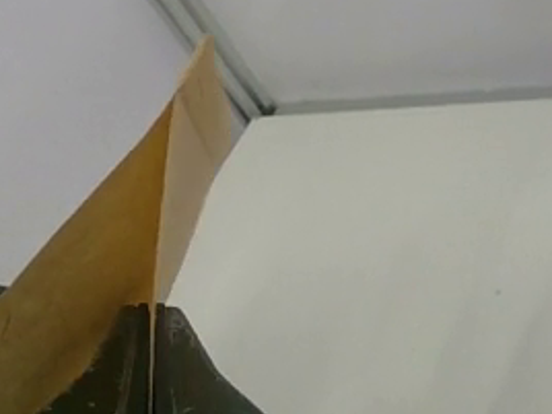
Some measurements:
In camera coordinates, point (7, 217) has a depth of 702 mm.
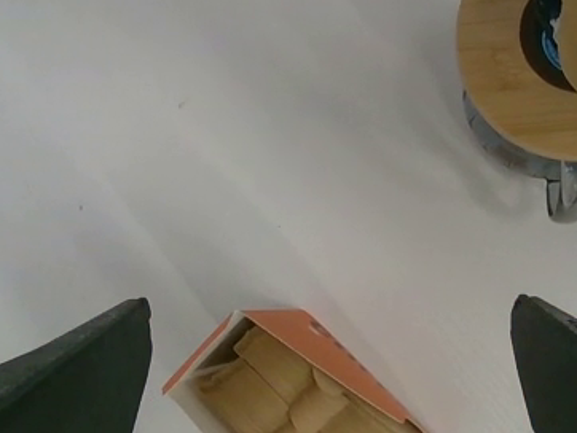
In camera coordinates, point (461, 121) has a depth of 396 mm.
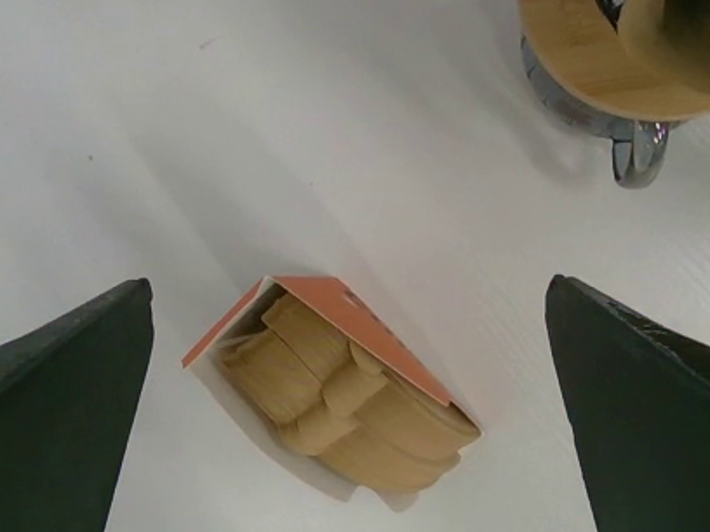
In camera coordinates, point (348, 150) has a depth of 405 mm.
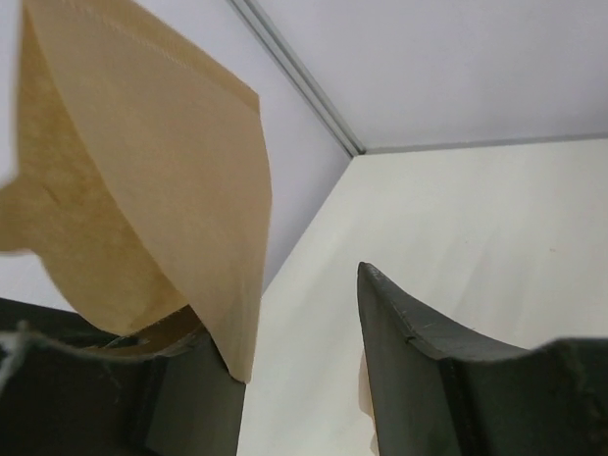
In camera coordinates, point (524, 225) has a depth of 477 mm.
